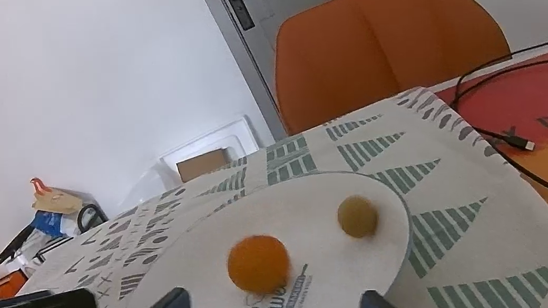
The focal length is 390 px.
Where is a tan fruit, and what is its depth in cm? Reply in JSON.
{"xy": [358, 215], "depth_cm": 25.1}
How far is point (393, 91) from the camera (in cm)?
74.6
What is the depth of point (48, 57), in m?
1.610
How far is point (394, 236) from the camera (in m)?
0.221
